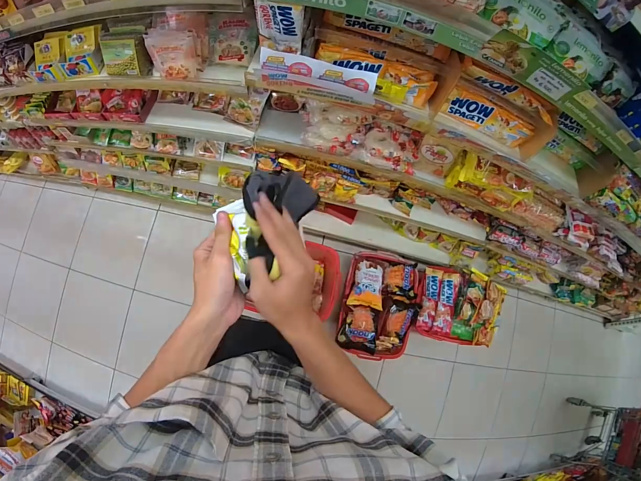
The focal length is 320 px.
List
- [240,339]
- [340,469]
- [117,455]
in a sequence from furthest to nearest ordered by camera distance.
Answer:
[240,339] → [340,469] → [117,455]

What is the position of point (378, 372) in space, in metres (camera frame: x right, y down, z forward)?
(0.264, 0.542, 1.267)

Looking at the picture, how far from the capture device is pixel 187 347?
315mm

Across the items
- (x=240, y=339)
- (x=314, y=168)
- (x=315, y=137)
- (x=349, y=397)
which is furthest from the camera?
(x=314, y=168)

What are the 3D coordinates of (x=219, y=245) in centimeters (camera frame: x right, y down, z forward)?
(-11.0, 0.5, 34.1)

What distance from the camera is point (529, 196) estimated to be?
2.439ft

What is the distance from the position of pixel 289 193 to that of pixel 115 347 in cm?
113.8

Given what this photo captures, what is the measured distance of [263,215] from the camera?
1.137ft

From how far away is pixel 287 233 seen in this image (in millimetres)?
359

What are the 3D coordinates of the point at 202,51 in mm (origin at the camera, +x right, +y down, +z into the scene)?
(-234, -419, 583)

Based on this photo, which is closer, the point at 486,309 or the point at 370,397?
the point at 370,397

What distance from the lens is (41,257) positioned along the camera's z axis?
3.546 ft

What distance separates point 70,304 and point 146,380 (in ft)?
3.80

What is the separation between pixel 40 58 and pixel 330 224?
115.6 cm

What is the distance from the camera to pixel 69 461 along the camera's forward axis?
129mm

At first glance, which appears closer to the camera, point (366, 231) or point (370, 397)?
point (370, 397)

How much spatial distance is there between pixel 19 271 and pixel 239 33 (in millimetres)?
1465

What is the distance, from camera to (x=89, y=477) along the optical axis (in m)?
0.14

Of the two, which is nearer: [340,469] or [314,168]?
[340,469]

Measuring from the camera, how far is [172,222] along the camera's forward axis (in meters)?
1.31

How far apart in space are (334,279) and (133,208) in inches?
35.67

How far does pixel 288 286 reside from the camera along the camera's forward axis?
0.34 m

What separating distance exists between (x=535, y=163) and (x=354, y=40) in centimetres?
45.1
